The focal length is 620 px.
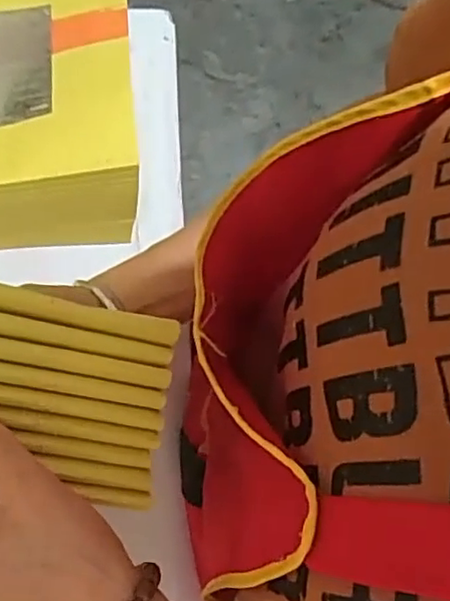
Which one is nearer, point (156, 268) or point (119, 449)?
point (119, 449)

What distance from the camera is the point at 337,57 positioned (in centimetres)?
177.0

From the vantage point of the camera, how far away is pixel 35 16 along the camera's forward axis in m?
0.443

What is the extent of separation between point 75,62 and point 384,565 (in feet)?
1.206

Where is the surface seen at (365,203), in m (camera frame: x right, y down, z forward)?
(0.042, -0.028, 0.221)

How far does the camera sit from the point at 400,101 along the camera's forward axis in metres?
0.231

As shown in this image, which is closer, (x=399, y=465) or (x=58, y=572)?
(x=399, y=465)

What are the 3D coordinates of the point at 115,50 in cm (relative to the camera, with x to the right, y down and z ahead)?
(-7.4, -15.3, 42.6)

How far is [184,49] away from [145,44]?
3.958 feet

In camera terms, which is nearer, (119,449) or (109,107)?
(119,449)

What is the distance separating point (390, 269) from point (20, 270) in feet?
1.127

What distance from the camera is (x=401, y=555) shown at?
0.172 meters

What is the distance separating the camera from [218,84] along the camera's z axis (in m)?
1.702

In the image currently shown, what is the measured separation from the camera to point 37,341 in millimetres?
252

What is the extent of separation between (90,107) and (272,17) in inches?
59.67

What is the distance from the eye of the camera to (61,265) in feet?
1.578

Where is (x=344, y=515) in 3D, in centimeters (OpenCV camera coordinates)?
(3.7, 6.8, 19.2)

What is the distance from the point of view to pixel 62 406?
9.95 inches

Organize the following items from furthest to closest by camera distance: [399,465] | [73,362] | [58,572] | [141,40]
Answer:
[141,40] → [73,362] → [58,572] → [399,465]

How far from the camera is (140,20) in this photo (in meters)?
0.566

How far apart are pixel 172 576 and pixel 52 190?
10.17 inches

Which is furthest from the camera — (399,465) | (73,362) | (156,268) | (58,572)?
(156,268)
